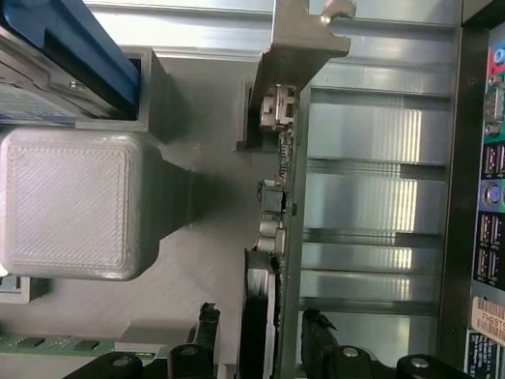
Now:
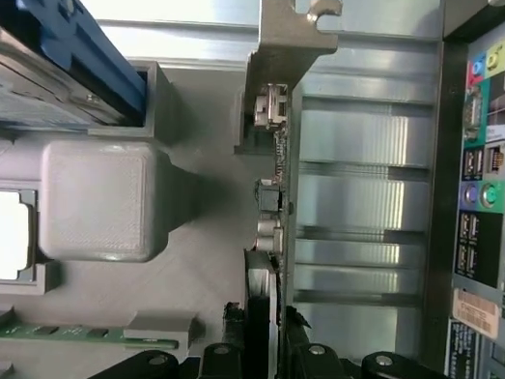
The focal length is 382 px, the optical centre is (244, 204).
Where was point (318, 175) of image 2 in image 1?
[325, 173]
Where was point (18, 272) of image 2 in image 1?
[1, 278]
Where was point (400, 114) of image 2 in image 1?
[413, 107]
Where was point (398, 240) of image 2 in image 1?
[411, 243]
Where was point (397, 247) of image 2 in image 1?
[410, 251]
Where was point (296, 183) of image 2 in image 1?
[303, 182]
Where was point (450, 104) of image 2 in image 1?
[469, 97]
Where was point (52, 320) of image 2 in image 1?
[38, 331]
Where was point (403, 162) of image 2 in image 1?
[416, 159]
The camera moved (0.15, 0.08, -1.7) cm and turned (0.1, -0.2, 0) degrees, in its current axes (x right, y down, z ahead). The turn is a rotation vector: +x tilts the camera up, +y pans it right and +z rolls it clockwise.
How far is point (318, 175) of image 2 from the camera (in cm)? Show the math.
Match in image 1: (325, 173)
Lens distortion: small
Without the rotation = (325, 173) rotated by (-0.1, 0.2, 0) degrees = (326, 174)
Parallax in x = 326 - 318 = 8 px, too small to triangulate
Depth by eye ≈ 23.5 cm
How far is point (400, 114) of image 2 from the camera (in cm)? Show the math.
Match in image 1: (413, 107)
Lens distortion: small
Without the rotation = (413, 107) rotated by (-0.1, 0.2, 0) degrees = (415, 108)
Parallax in x = 415 - 400 = 15 px
Pixels from centre = 415 - 244 = 171 px
Depth = (focal length · move right - pixels from centre · move ahead) / parallax = (382 · 0.15 - 171 · (-1.7)) / 15 = (57.3 - (-290.7)) / 15 = 348 / 15 = 23.2 cm
